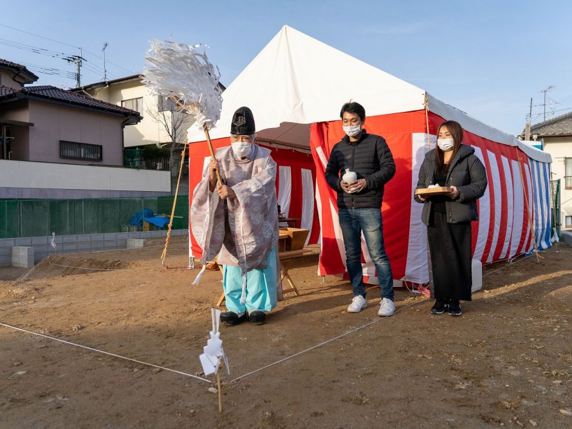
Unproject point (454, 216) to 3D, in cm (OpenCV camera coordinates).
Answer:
(126, 1, 331)

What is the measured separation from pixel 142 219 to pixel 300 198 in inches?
231

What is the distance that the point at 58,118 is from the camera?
593 inches

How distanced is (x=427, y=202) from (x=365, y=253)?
50.3 inches

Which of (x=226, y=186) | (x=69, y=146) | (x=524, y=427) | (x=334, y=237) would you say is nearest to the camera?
(x=524, y=427)

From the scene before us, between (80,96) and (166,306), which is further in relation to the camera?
(80,96)

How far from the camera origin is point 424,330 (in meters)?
3.02

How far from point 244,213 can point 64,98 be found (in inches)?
564

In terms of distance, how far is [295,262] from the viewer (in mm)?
6674

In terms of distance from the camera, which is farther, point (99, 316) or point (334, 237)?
point (334, 237)

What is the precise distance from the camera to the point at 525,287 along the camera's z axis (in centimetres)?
456

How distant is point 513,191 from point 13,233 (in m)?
10.3

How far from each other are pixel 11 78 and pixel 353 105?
20.0 meters

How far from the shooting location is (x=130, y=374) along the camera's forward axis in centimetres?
239

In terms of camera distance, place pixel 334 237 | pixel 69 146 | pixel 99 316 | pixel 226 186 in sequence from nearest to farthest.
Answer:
pixel 226 186 → pixel 99 316 → pixel 334 237 → pixel 69 146

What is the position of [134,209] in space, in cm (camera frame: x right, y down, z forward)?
(-417, -12, 1242)

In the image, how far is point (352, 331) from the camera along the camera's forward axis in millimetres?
3034

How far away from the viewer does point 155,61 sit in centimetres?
304

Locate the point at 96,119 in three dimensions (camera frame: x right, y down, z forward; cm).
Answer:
(-675, -338, 1611)

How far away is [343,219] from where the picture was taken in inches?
142

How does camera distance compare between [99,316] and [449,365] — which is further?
[99,316]

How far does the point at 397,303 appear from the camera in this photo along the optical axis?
3882 mm

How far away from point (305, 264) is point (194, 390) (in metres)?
4.51
